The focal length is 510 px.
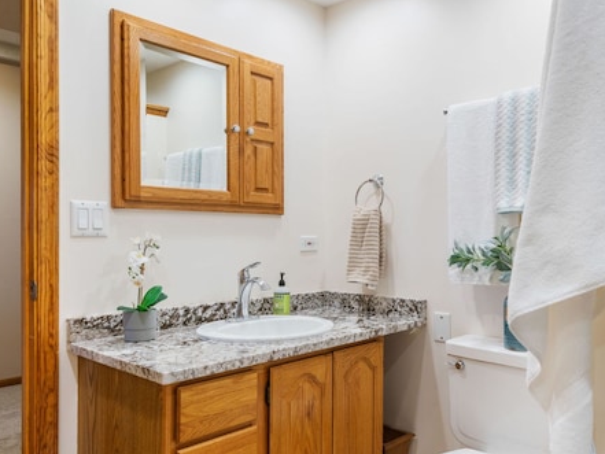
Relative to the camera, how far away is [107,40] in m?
1.88

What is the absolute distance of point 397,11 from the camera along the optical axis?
2.34 m

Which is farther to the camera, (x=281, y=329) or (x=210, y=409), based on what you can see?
(x=281, y=329)

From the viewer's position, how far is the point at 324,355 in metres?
1.78

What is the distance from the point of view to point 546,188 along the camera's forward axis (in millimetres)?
538

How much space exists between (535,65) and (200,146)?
133cm

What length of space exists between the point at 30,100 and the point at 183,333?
0.90 metres

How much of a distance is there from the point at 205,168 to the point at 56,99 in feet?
1.86

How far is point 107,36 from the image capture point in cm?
188

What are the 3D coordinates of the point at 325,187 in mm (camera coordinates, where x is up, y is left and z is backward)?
(201, -123, -2601)

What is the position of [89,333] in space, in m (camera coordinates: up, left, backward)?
(-0.36, 0.70, -1.77)

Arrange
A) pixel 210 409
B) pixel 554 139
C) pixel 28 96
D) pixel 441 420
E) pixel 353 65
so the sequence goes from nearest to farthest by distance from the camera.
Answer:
pixel 554 139 → pixel 210 409 → pixel 28 96 → pixel 441 420 → pixel 353 65

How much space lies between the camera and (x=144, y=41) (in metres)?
1.96

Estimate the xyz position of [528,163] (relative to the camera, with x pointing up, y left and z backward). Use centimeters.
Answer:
(22, -80, -173)

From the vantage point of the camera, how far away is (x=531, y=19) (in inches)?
73.6

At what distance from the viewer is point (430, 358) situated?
2.15 m

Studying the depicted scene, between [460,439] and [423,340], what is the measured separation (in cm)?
47

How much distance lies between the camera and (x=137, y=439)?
4.85 ft

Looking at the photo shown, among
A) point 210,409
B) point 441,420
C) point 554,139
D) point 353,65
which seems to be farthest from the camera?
point 353,65

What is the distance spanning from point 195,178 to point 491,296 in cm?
126

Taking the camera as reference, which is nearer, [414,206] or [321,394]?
[321,394]

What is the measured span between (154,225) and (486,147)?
1287 millimetres

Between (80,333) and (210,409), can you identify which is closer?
(210,409)
